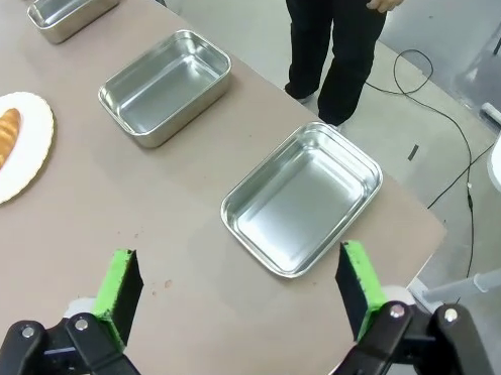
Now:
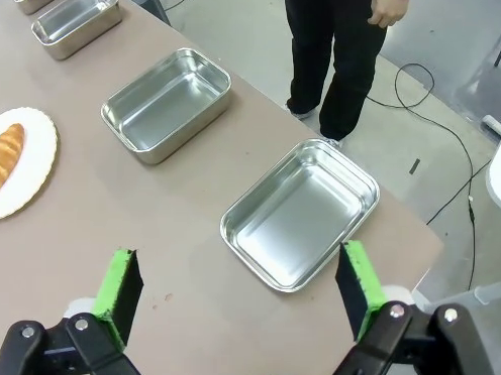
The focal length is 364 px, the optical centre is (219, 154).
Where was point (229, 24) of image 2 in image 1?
[227, 9]
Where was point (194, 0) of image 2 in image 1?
out of view
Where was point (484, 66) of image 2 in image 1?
[483, 53]
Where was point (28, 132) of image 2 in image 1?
[24, 117]
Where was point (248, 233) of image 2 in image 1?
[249, 217]
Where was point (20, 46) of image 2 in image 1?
[16, 31]
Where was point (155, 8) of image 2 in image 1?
out of view
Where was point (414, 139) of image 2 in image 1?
[413, 125]
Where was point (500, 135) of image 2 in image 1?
[500, 124]
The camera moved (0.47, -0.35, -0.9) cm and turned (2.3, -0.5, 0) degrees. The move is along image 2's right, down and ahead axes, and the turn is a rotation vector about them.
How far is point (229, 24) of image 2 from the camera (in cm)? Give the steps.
Match in image 1: (227, 9)
Lens distortion: too large to triangulate
Depth ≈ 202.3 cm
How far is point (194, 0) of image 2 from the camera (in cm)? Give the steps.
Match in image 1: out of view, so can't triangulate
Depth ≈ 219.1 cm
